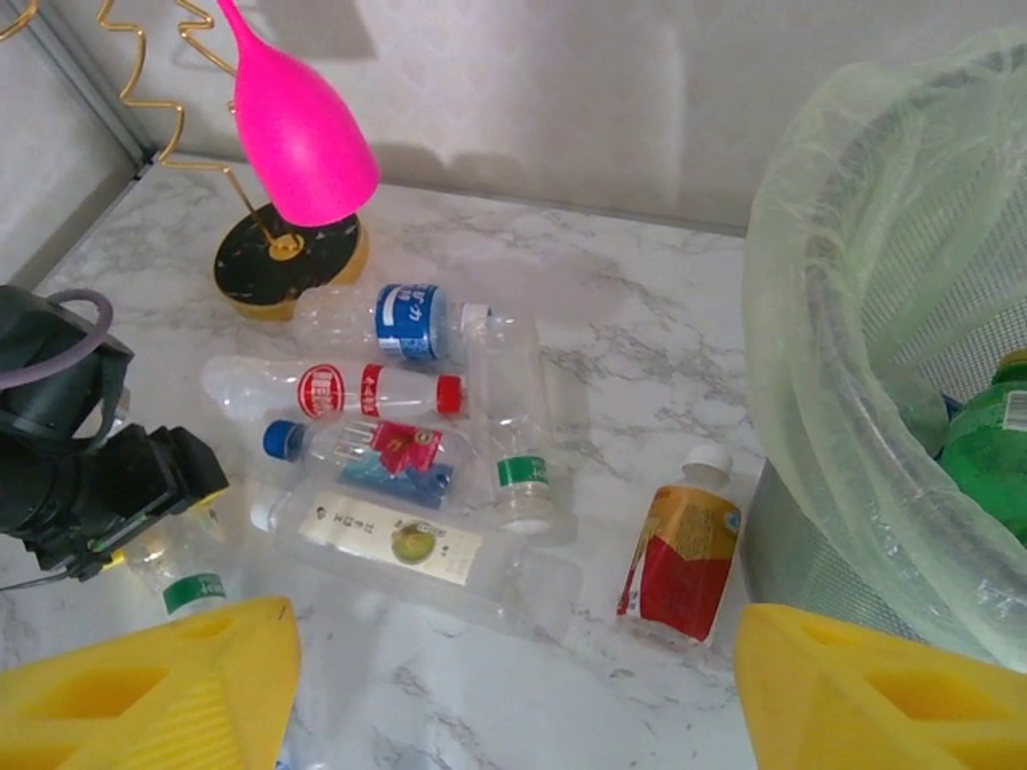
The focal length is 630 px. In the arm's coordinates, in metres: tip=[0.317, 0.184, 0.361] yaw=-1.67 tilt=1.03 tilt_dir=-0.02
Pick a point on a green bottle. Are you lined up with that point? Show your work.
Green bottle: at (987, 441)
Going straight down, the gripper lands: below the image
Gap right in the image ≈ 0.206 m
Gap up in the image ≈ 0.132 m
Image right, in the arm's axes = (cos(yaw), sin(yaw)) = (cos(-1.67), sin(-1.67)) = (-0.099, -0.995)
Image up, in the arm's axes = (-sin(yaw), cos(yaw)) = (0.995, -0.099)
Move = gap right × image right + gap up × image up = 0.206 × (-0.099, -0.995) + 0.132 × (0.995, -0.099) = (0.111, -0.218) m
Target = tip + move = (0.317, 0.184) + (0.111, -0.218) = (0.428, -0.034) m
Length of the move = √(0.111² + (-0.218)²) = 0.245 m
Lined up (within 0.02 m)? 0.245 ≥ 0.02, so no
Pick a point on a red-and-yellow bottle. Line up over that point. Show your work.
Red-and-yellow bottle: at (682, 554)
Going straight down, the gripper lands: below the image
Gap right in the image ≈ 0.062 m
Gap up in the image ≈ 0.109 m
Image right, in the arm's axes = (cos(yaw), sin(yaw)) = (cos(-1.67), sin(-1.67)) = (-0.099, -0.995)
Image up, in the arm's axes = (-sin(yaw), cos(yaw)) = (0.995, -0.099)
Move = gap right × image right + gap up × image up = 0.062 × (-0.099, -0.995) + 0.109 × (0.995, -0.099) = (0.102, -0.072) m
Target = tip + move = (0.317, 0.184) + (0.102, -0.072) = (0.419, 0.112) m
Length of the move = √(0.102² + (-0.072)²) = 0.125 m
Already lined up (within 0.02 m)? 0.125 ≥ 0.02, so no
